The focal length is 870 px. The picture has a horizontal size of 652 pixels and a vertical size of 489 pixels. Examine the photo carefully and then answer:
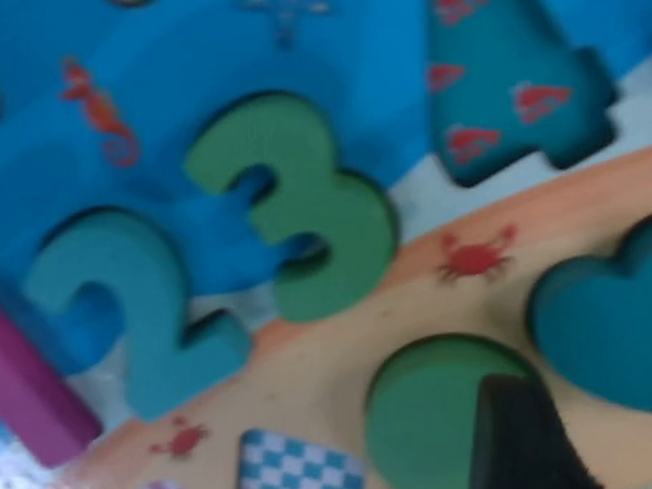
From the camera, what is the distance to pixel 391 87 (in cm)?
14.0

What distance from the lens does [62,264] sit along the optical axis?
0.153 meters

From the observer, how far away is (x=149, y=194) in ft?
0.498

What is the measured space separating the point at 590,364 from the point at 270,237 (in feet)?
0.188

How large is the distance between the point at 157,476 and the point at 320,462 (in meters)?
0.033

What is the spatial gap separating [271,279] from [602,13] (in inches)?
2.71

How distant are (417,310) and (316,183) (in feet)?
0.101

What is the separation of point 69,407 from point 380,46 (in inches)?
3.51

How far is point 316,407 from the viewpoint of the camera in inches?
6.46

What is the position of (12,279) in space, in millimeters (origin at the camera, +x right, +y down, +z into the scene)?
(-57, 6, 162)

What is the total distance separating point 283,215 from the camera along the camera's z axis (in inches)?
5.62

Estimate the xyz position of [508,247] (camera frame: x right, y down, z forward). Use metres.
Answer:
(0.031, 0.000, 0.147)

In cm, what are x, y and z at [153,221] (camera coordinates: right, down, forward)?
(-3.0, -0.4, 15.4)

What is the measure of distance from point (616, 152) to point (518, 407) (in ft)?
0.185

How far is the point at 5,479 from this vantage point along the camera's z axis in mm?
182

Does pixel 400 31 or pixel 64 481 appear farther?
pixel 64 481

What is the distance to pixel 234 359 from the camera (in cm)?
15.6

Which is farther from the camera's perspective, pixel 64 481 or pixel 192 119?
pixel 64 481

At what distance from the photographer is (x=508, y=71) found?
0.461 ft

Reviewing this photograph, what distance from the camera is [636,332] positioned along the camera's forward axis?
0.142 m
